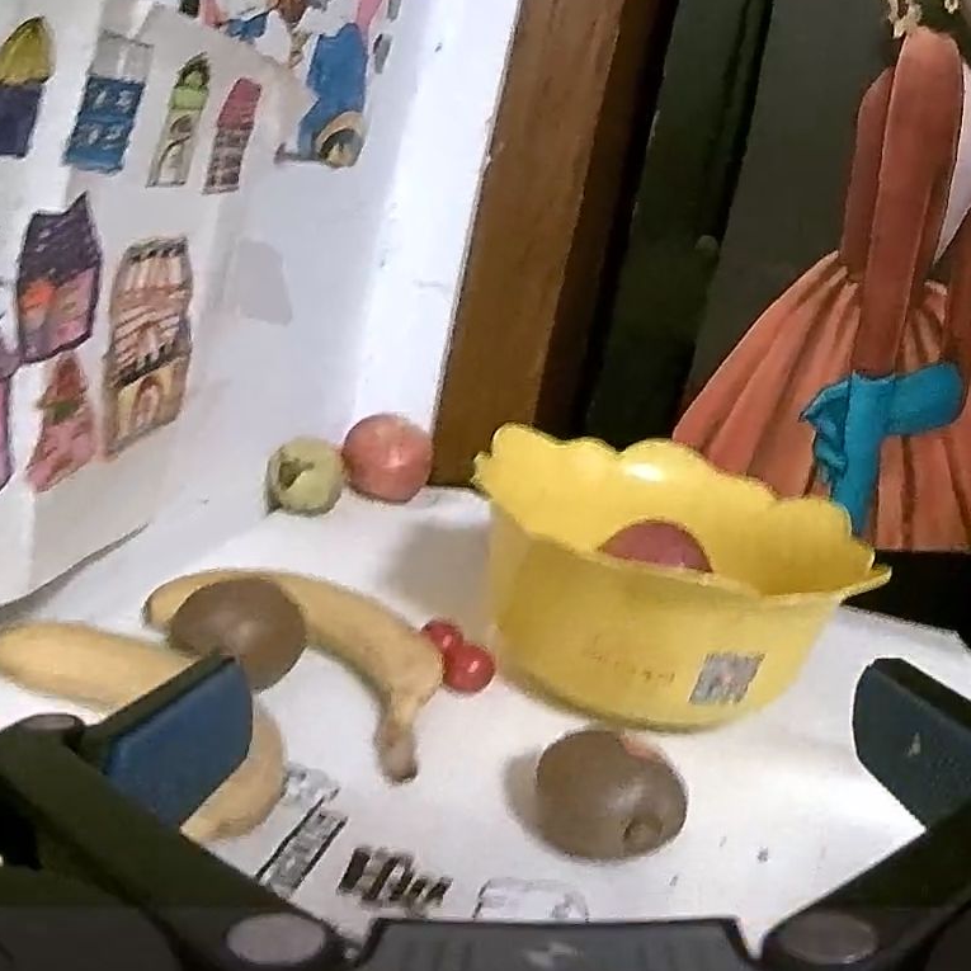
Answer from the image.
The kiwi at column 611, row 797 is the target; the vertical direction the pale green rounded fruit at column 307, row 476 needs to travel in the image is down.
From the camera's view, relative to the large round red apple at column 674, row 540, the pale green rounded fruit at column 307, row 476 is on the left.
the location of the large round red apple at column 674, row 540 relative to the kiwi at column 611, row 797, in camera left/right, up/down, forward/back: 1.9 inches right, 3.0 inches up and 7.6 inches forward
